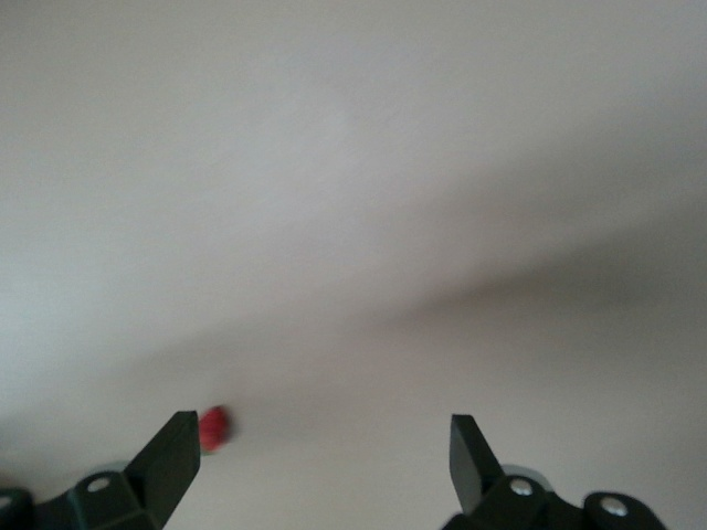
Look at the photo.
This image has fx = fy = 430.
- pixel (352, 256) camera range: 32 cm.
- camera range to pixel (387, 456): 35 cm.
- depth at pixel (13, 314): 39 cm.
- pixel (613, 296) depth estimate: 29 cm.
